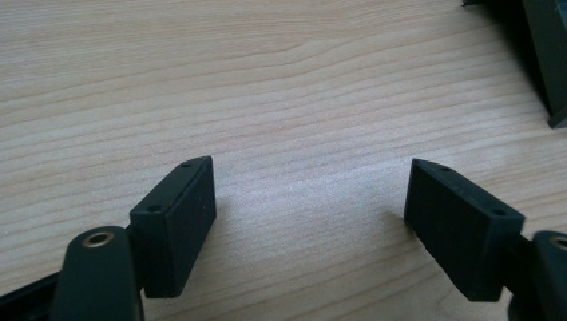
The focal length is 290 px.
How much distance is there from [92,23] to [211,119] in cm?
9.7

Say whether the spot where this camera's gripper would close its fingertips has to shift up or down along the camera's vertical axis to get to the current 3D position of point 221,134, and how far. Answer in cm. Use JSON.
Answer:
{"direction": "up", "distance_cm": 1.9}

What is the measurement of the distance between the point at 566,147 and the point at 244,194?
0.462ft

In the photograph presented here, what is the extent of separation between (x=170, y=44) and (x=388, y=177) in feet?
0.417

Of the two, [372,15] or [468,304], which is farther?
[372,15]

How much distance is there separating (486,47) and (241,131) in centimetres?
14.1

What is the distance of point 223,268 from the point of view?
3.97 inches

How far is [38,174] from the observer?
0.115 meters

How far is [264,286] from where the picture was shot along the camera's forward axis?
98mm

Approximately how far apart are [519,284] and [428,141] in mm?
77

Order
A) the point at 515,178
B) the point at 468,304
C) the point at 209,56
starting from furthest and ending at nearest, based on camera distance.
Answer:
the point at 209,56
the point at 515,178
the point at 468,304

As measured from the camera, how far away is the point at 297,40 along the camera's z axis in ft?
0.511

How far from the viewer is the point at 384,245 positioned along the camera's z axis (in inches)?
4.16

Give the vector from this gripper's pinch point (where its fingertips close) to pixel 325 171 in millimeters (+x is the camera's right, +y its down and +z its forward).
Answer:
(8, -3, 6)

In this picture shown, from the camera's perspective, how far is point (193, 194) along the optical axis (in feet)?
0.249

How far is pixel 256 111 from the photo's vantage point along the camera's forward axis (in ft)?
0.437

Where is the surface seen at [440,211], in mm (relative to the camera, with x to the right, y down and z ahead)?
(42, 14, 77)

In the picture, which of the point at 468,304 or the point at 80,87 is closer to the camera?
the point at 468,304

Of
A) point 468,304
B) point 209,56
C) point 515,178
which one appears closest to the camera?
point 468,304

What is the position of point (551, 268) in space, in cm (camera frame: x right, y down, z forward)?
(4.9, 2.0, 5.3)

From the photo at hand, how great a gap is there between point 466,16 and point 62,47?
22.4 centimetres

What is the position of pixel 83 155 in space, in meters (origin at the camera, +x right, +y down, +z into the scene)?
(-0.083, -0.002, 0.120)

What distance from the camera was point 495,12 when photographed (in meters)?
0.171

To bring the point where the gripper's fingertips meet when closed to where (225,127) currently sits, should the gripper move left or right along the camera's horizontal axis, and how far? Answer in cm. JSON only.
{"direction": "left", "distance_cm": 3.5}

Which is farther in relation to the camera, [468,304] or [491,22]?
[491,22]

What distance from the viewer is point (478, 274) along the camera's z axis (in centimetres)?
6.6

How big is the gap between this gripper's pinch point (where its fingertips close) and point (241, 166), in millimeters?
28
